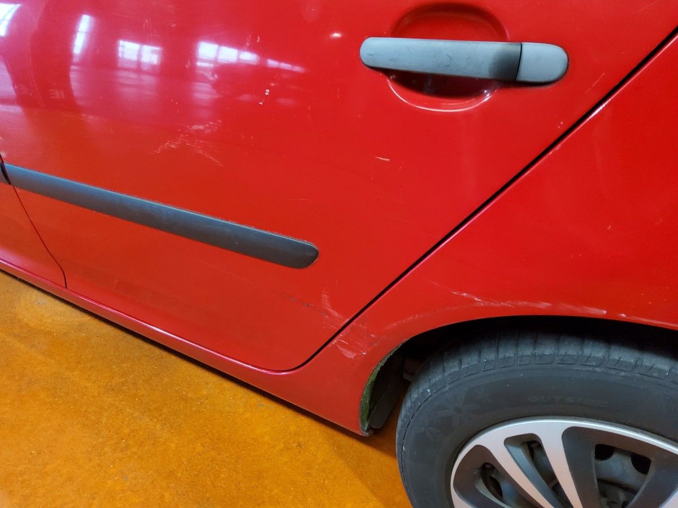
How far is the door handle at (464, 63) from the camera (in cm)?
49.8
